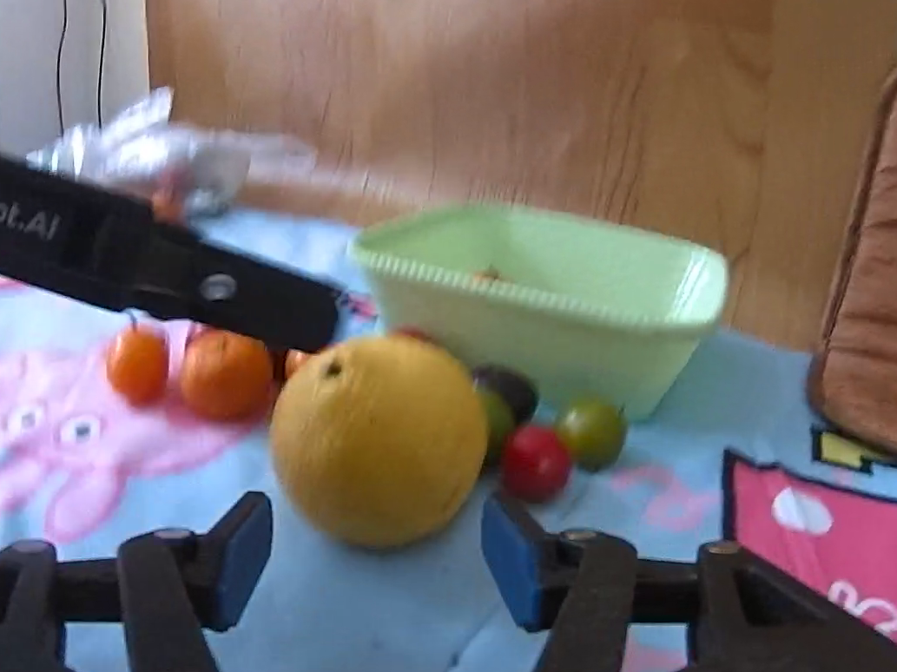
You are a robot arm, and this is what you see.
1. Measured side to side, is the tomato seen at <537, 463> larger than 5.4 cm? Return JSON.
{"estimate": false}
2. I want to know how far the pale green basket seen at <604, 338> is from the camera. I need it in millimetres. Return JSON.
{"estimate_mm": 232}
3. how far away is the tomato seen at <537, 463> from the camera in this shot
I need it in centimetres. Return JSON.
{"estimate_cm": 20.2}
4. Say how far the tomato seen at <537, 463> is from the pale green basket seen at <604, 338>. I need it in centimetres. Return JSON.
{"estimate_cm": 6.1}
